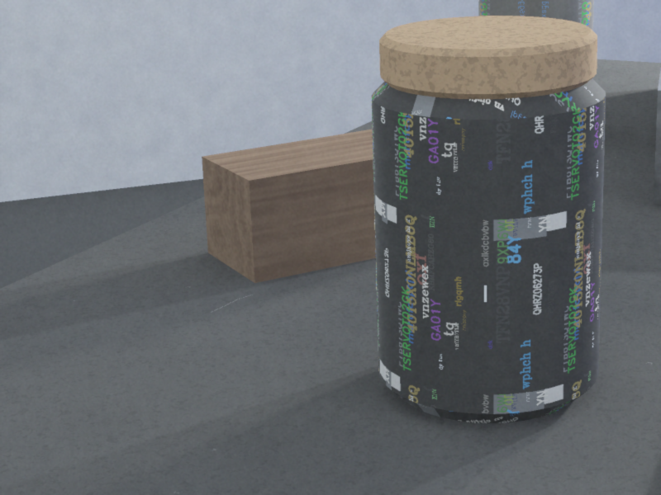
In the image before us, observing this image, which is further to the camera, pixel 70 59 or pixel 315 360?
pixel 70 59

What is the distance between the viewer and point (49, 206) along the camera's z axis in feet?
13.317

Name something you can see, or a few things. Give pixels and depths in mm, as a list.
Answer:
- block (292, 205): 578 mm

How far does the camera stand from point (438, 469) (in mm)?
412

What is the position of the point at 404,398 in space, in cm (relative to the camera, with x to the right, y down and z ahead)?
(2.4, 5.0, 45.1)

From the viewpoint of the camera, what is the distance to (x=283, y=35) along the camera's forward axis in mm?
4247

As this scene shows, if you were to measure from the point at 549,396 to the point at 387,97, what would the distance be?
0.108 m

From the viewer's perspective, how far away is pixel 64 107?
13.466 ft

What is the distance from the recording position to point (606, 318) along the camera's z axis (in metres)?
0.526

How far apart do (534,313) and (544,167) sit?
0.046 m

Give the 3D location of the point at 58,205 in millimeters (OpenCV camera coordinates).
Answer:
(-805, -123, 4064)

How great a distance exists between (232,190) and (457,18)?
0.515 ft

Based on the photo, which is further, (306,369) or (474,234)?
(306,369)

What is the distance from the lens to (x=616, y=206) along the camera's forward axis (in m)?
0.666

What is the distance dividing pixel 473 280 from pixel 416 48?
73 millimetres

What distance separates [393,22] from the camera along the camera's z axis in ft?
14.254

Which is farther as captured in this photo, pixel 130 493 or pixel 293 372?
pixel 293 372

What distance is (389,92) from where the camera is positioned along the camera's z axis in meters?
0.429
